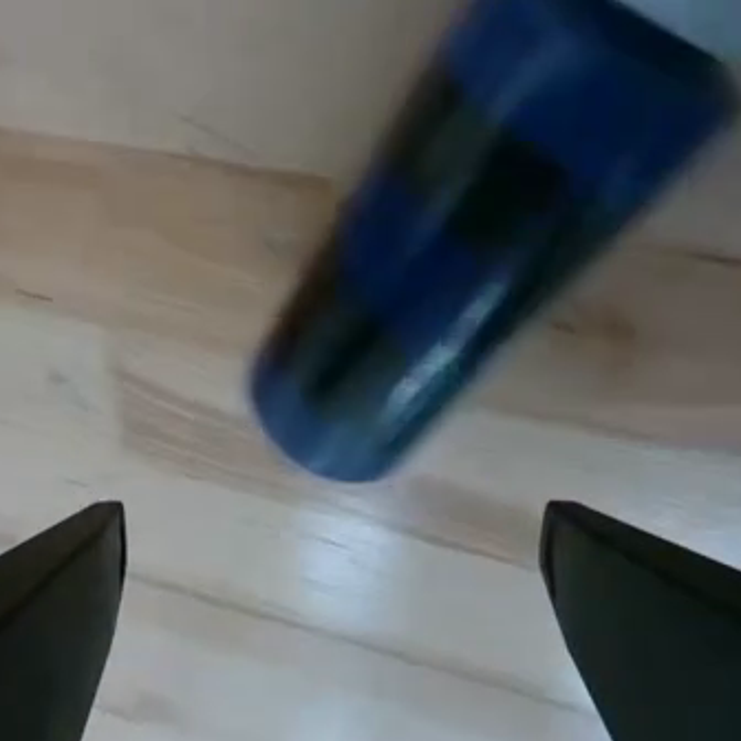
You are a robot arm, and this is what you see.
### What lateral correction lines the TCP up with the bottle seen at (576,95)?
24 mm right

### What is the up/down distance the TCP must travel in the tool frame to align with the bottle seen at (576,95)?
61 mm up

